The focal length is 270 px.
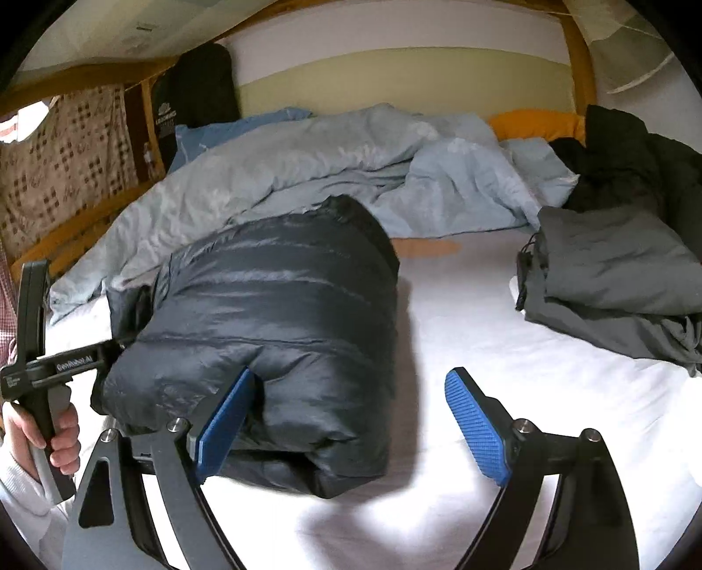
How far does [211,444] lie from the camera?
0.218ft

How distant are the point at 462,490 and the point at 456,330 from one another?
17.2cm

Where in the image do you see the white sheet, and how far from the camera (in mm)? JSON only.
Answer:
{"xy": [505, 351], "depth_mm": 232}

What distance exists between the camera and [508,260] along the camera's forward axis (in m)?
0.370

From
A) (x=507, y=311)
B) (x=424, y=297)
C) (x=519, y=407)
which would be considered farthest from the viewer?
(x=424, y=297)

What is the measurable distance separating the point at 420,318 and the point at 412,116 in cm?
63.9

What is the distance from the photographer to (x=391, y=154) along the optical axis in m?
0.618

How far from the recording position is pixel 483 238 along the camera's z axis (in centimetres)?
44.0

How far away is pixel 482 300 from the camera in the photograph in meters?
0.307

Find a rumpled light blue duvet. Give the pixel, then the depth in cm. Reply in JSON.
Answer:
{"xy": [330, 176], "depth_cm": 63.1}

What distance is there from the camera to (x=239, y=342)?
11.6 cm

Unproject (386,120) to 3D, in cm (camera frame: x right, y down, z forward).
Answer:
(10.7, -50.8, 66.2)

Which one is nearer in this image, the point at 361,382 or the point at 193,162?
the point at 361,382

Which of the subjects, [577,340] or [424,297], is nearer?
[577,340]

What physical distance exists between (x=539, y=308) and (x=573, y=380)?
0.085 meters

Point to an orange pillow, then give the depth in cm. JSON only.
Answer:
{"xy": [534, 123], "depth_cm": 58.6}

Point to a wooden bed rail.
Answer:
(66, 233)

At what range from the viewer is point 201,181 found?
2.126 feet

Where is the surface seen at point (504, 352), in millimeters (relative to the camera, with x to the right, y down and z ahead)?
(152, 57, 231)

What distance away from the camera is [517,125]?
2.038ft

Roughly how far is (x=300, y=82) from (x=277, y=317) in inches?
43.40

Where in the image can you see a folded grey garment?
(615, 271)
